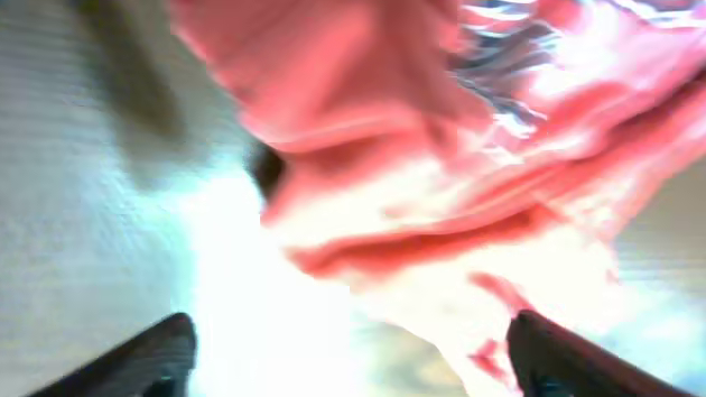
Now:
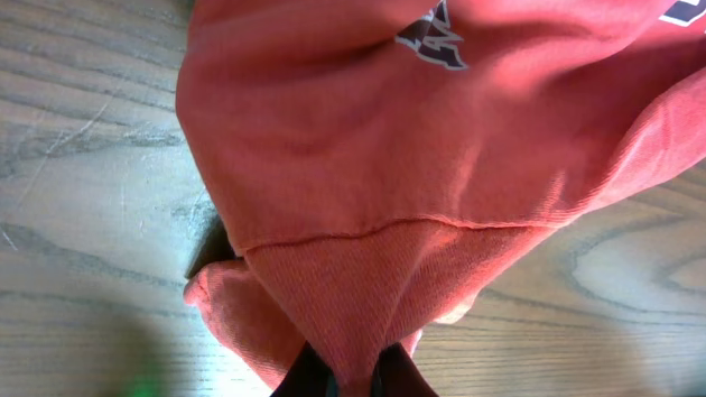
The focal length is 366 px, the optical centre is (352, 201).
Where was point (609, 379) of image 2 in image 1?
out of view
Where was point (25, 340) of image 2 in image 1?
out of view
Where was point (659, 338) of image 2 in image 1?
hidden
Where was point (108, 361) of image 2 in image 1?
out of view
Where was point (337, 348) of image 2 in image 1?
on the gripper
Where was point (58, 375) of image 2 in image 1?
out of view
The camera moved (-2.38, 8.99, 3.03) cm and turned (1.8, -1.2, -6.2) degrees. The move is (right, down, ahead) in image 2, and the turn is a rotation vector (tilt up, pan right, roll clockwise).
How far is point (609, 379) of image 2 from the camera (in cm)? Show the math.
Match in image 1: out of view, so can't triangulate
Depth ~ 30.7 cm
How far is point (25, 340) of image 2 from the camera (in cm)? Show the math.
Match in image 1: out of view, so can't triangulate
Depth ~ 15.7 cm
